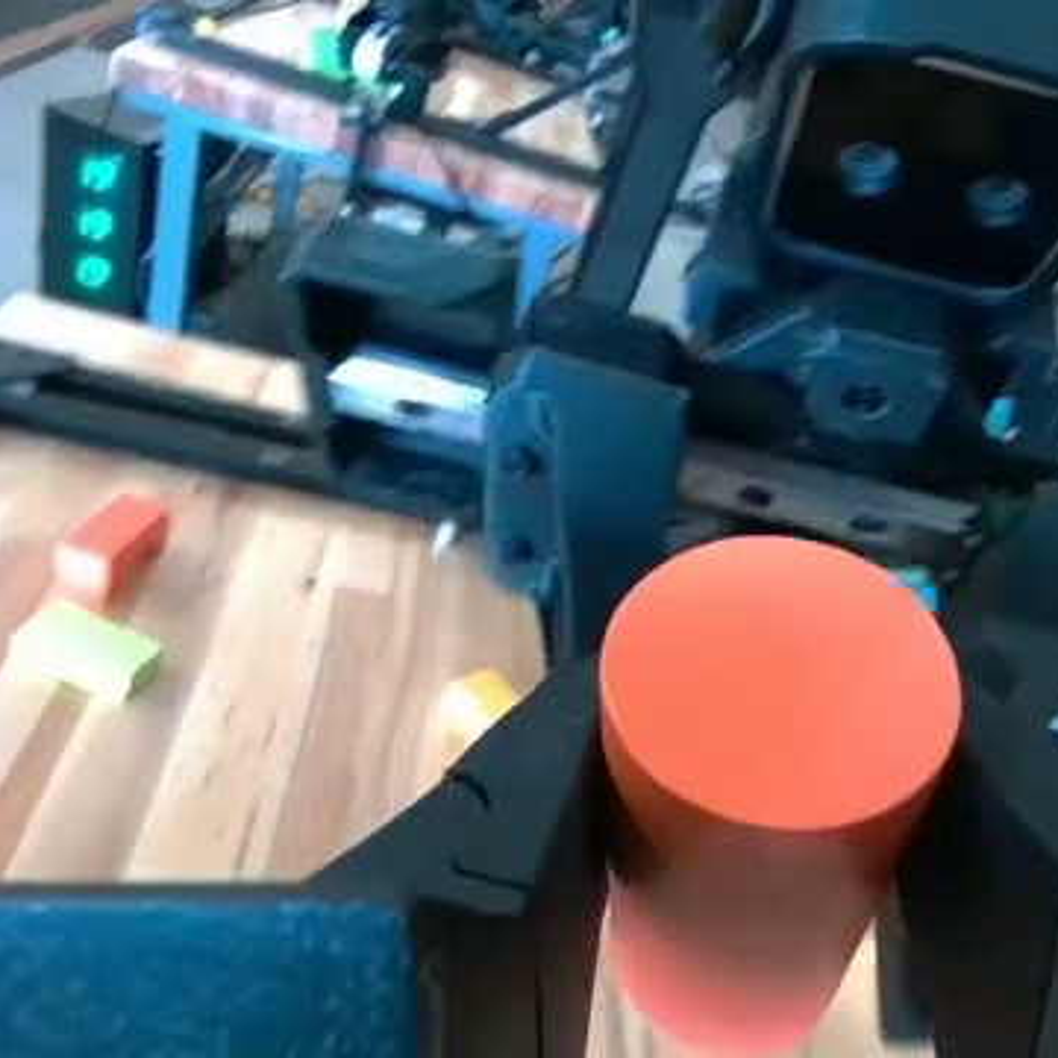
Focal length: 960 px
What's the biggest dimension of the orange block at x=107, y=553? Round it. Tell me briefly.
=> The estimate for the length of the orange block at x=107, y=553 is 7 centimetres.
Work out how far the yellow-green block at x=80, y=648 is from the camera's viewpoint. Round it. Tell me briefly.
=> The range from the camera to the yellow-green block at x=80, y=648 is 48 centimetres.
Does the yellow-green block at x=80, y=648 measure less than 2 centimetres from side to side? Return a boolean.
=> False
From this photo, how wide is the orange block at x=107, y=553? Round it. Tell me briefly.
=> In reality, the orange block at x=107, y=553 is 4 centimetres wide.
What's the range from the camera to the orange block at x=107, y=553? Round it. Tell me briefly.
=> The estimated depth of the orange block at x=107, y=553 from the camera is 52 centimetres.
